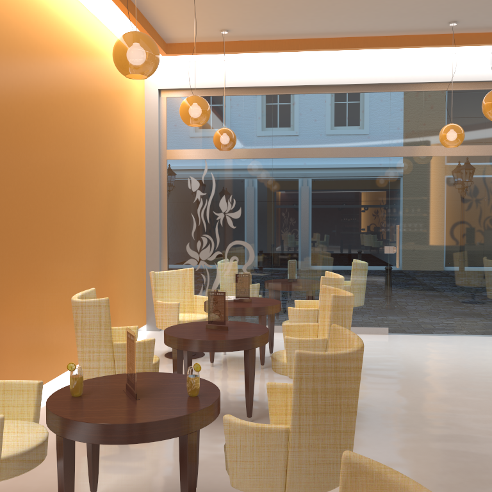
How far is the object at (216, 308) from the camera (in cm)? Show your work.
Endpoints: (219, 291), (217, 328)
Real size ~ 31.5 cm
Size in the image = sqrt((219 - 217)**2 + (328 - 291)**2) = 37 px
Focal length ~ 570 px
Distance = focal length * real size / size in the image = 570 * 31.5 / 37 = 485.3 cm
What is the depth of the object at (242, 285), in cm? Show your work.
Endpoints: (244, 272), (244, 301)
Real size ~ 32.9 cm
Size in the image = 301 - 272 = 29 px
Distance = focal length * real size / size in the image = 570 * 32.9 / 29 = 646.7 cm
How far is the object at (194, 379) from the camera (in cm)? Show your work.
Endpoints: (195, 363), (192, 396)
Real size ~ 17.2 cm
Size in the image = sqrt((195 - 192)**2 + (396 - 363)**2) = 33 px
Distance = focal length * real size / size in the image = 570 * 17.2 / 33 = 297.1 cm
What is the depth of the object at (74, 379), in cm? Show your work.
Endpoints: (72, 362), (76, 396)
Real size ~ 17.5 cm
Size in the image = sqrt((76 - 72)**2 + (396 - 362)**2) = 34 px
Distance = focal length * real size / size in the image = 570 * 17.5 / 34 = 293.4 cm
